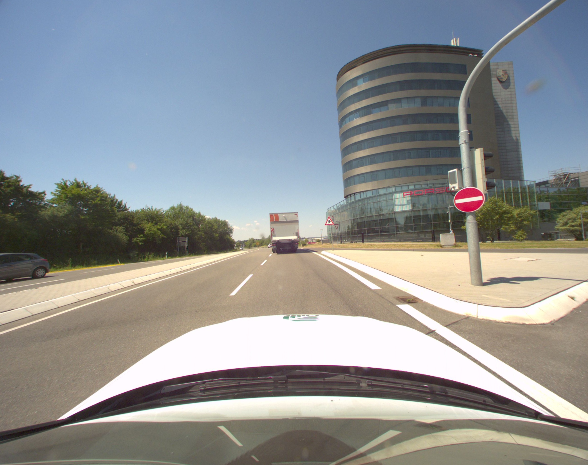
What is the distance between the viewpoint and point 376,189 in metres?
37.4

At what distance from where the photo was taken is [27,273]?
11.7 meters

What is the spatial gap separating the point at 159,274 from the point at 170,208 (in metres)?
50.2

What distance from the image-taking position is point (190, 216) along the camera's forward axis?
52.7 m

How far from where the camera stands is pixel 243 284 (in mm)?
7094

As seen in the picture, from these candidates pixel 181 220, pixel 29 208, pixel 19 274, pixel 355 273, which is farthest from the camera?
pixel 181 220

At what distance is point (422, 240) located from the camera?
34.2m

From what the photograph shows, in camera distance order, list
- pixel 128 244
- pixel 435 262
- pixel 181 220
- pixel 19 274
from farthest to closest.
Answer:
pixel 181 220 > pixel 128 244 > pixel 19 274 > pixel 435 262

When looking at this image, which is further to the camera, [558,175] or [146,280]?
[558,175]

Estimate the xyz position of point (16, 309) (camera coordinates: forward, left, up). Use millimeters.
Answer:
(4617, 5908, -1627)

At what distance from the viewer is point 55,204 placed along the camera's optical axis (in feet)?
89.8

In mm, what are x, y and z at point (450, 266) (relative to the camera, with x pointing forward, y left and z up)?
(8401, -5833, -1316)

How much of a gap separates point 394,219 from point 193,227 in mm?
43074

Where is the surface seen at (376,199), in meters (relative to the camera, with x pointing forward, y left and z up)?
(37.79, -13.42, 5.32)

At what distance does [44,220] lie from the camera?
23.7 m

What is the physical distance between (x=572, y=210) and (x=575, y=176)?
23.9 meters

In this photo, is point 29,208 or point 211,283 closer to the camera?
point 211,283

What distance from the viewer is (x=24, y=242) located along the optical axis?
23.0 m

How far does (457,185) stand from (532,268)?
32.1 meters

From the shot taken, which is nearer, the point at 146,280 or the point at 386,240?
the point at 146,280

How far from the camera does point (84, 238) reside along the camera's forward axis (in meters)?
28.9

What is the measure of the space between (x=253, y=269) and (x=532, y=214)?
37564mm

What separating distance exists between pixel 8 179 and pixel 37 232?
6005mm
